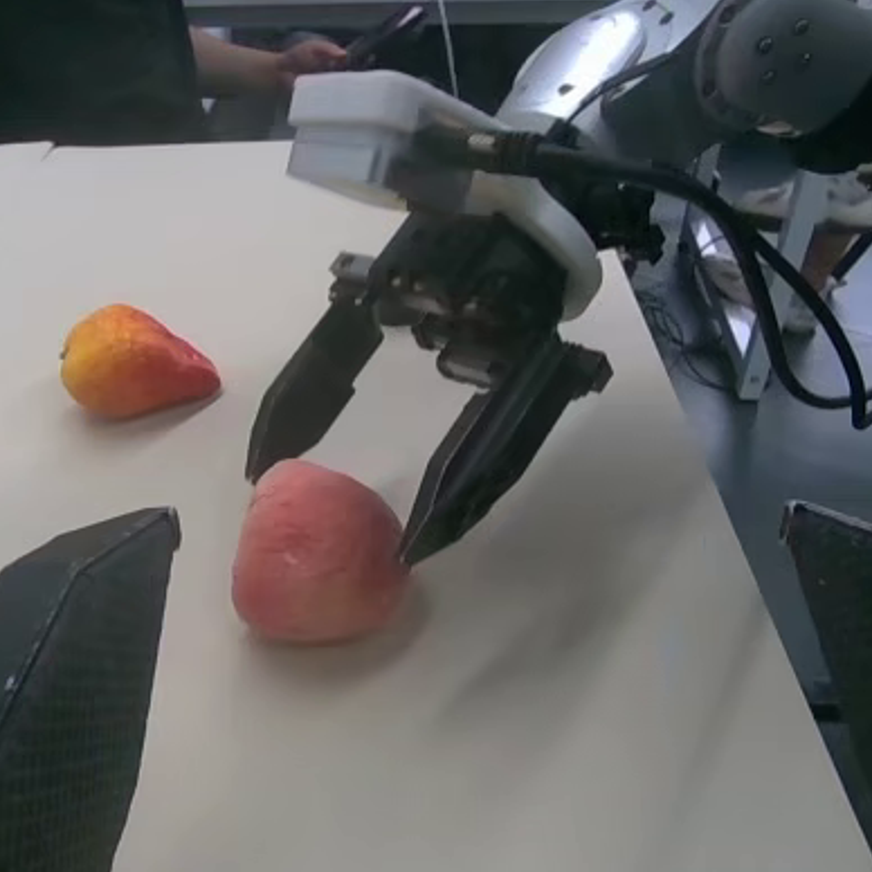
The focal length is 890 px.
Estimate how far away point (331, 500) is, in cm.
28.3
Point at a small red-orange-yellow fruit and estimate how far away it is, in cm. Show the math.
Position in the image: (320, 574)
Opposite edges: (319, 468), (319, 641)
Apparent span = 641 − 468 = 173 px
True span ≈ 5.6 cm
Depth = focal length × true span ÷ apparent span = 890 × 5.6 ÷ 173 = 28.8 cm
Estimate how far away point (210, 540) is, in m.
0.352
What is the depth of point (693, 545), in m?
0.342
